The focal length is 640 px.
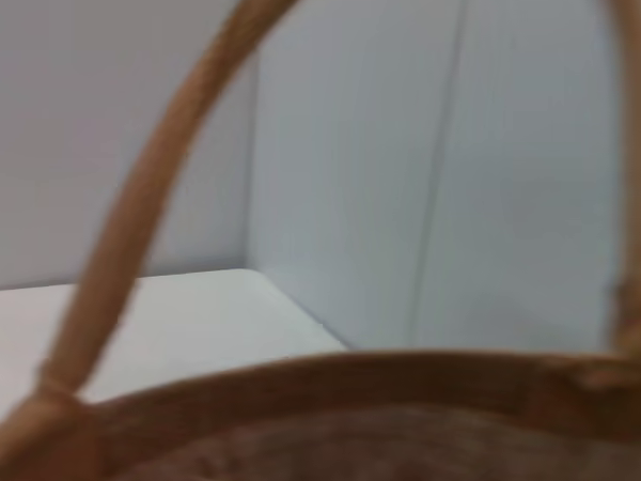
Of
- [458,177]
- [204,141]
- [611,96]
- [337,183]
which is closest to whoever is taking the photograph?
[611,96]

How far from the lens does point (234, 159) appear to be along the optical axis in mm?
892

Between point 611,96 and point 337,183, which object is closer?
point 611,96

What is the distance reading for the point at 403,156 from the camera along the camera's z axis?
1.967 ft

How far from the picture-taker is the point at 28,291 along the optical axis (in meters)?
0.80

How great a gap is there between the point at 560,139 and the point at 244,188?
553mm

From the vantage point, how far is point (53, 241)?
31.59 inches

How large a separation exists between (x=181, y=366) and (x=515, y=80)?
408 mm

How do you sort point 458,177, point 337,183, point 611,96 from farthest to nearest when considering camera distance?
1. point 337,183
2. point 458,177
3. point 611,96

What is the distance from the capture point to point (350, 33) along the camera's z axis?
66.5 centimetres

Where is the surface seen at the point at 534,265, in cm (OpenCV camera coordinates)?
(15.1, 1.8, 45.6)

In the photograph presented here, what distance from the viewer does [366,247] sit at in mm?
667

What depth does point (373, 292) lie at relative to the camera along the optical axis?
0.66 metres

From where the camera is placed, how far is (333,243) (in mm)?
732

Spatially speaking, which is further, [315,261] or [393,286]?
[315,261]

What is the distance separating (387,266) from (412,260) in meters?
0.04

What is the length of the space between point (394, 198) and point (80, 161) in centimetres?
40.3

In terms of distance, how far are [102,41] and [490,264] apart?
527 millimetres

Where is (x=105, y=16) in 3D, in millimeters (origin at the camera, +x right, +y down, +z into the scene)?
(-247, -257, 752)

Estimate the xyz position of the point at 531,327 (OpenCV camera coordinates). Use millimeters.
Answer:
(151, 62, 463)

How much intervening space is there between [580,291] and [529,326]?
55mm

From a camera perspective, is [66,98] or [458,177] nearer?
[458,177]

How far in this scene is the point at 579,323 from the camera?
16.68 inches
